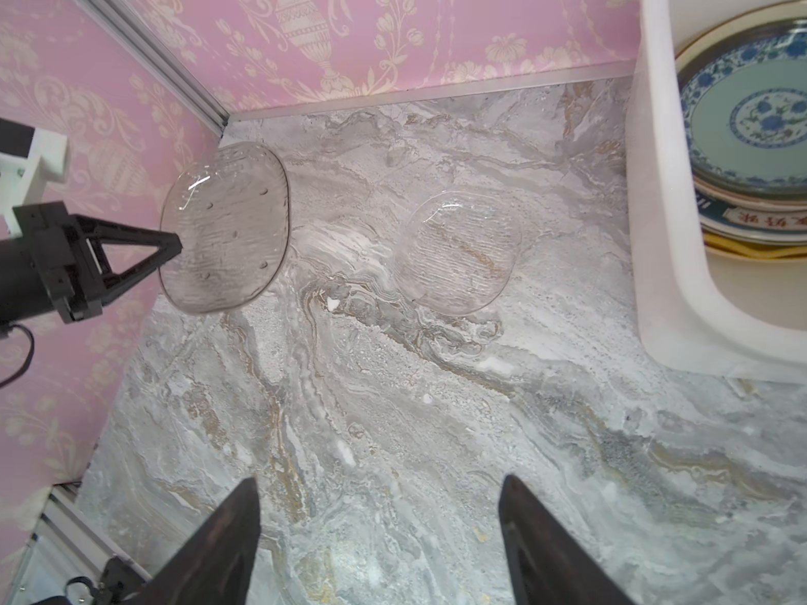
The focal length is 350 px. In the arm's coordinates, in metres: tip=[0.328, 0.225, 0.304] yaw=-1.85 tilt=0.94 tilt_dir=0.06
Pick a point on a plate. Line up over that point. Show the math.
Plate: pixel (771, 82)
Spot straight below the gripper: (494, 465)
Offset right in the image: about 0.265 m
Offset up in the image: about 0.274 m
Image right, in the arm's axes = (cos(yaw), sin(yaw)) = (cos(-1.85), sin(-1.85)) = (-0.276, -0.961)
Image up, in the arm's axes = (-sin(yaw), cos(yaw)) = (0.961, -0.276)
Move = offset right * image right + offset up * image up = 0.265 * (-0.276, -0.961) + 0.274 * (0.961, -0.276) = (0.190, -0.330) m
New position = tip + move = (0.328, 0.225) + (0.190, -0.330) = (0.518, -0.105) m
Distance to move = sqrt(0.190^2 + (-0.330)^2) = 0.381 m
Already lined up (within 0.02 m)? 0.381 >= 0.02, so no
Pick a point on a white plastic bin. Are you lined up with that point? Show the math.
White plastic bin: pixel (734, 318)
Spot straight below the gripper: (494, 465)
Offset right in the image: about 0.134 m
Offset up in the image: about 0.062 m
Image right, in the arm's axes = (cos(yaw), sin(yaw)) = (cos(-1.85), sin(-1.85)) = (-0.276, -0.961)
Image up, in the arm's axes = (-sin(yaw), cos(yaw)) = (0.961, -0.276)
Move = offset right * image right + offset up * image up = 0.134 * (-0.276, -0.961) + 0.062 * (0.961, -0.276) = (0.023, -0.146) m
New position = tip + move = (0.328, 0.225) + (0.023, -0.146) = (0.351, 0.079) m
Distance to move = sqrt(0.023^2 + (-0.146)^2) = 0.148 m
Lined up (within 0.02 m)? 0.148 >= 0.02, so no
